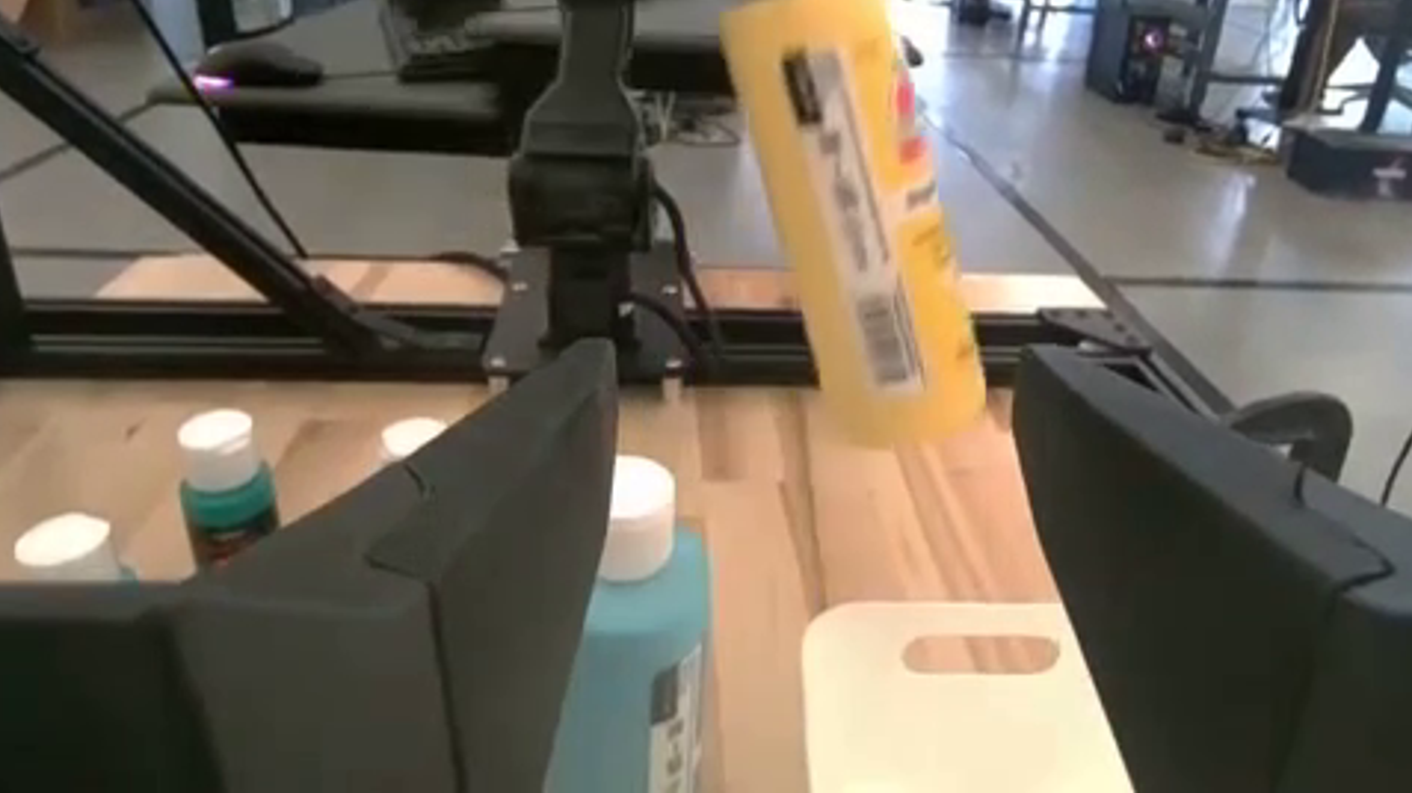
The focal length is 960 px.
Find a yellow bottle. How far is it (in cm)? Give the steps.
Position in the image: (824, 87)
Endpoints: (766, 183), (926, 139)
Size in the image = √((926 - 766)² + (183 - 139)²) = 166 px
Real size ≈ 2.9 cm
Distance = focal length · real size / size in the image = 960 · 2.9 / 166 = 16.8 cm
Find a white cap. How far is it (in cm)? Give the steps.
Position in the image: (640, 537)
Endpoints: (632, 582), (650, 459)
Size in the image = √((650 - 632)² + (582 - 459)²) = 124 px
Real size ≈ 3.2 cm
Distance = focal length · real size / size in the image = 960 · 3.2 / 124 = 24.8 cm
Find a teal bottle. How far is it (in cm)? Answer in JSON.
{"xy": [232, 516], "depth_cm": 37.7}
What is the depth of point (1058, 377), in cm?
9.4
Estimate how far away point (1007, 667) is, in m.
0.403
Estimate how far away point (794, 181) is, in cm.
16.7
